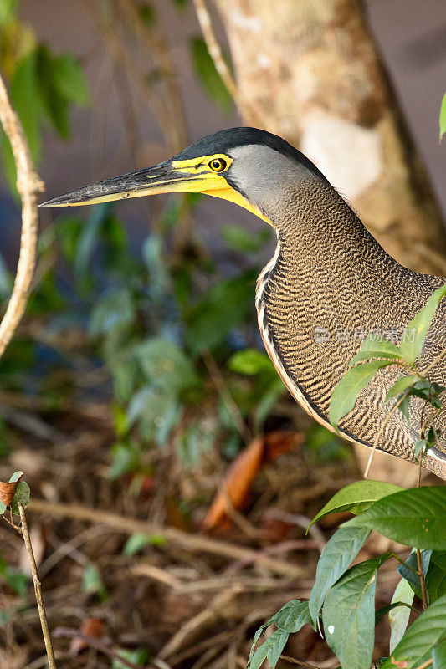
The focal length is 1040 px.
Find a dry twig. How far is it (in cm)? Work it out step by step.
Pixel: (168, 534)
Edge pixels: (30, 502), (304, 569)
Size in the image = sqrt((304 - 30)^2 + (569 - 502)^2) = 282 px
Physical size ≈ 24.2 cm
Distance from the camera = focal length * physical size / size in the image = 1040 * 24.2 / 282 = 89.2 cm
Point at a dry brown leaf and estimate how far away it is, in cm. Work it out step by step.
Pixel: (235, 483)
Edge pixels: (207, 529), (263, 437)
Size in the image = sqrt((263 - 207)^2 + (529 - 437)^2) = 108 px
Physical size ≈ 9.8 cm
Distance from the camera = focal length * physical size / size in the image = 1040 * 9.8 / 108 = 94.4 cm
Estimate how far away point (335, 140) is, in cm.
78.6
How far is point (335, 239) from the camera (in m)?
0.521
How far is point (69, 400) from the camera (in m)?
1.302
